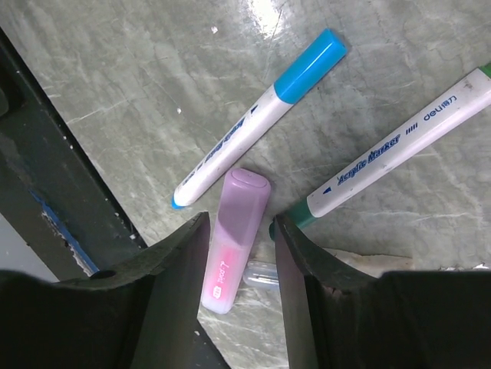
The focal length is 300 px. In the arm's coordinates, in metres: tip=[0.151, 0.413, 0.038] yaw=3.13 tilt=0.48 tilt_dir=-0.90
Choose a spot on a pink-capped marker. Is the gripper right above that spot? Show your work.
Pink-capped marker: pixel (246, 191)
Spot straight below the gripper: (244, 213)
Gap right in the image ≈ 0.002 m
Gap up in the image ≈ 0.013 m
Image right, in the arm's axes = (cos(yaw), sin(yaw)) = (cos(3.13), sin(3.13)) = (-1.000, 0.012)
Image up, in the arm's axes = (-sin(yaw), cos(yaw)) = (-0.012, -1.000)
Move = gap right · image right + gap up · image up = 0.002 · (-1.000, 0.012) + 0.013 · (-0.012, -1.000) = (-0.002, -0.013) m
New position = tip + move = (0.151, 0.413) + (-0.002, -0.013) = (0.149, 0.400) m
Length of the move = √((-0.002)² + (-0.013)²) = 0.013 m
Lined up (within 0.02 m)? 0.013 < 0.02, so yes
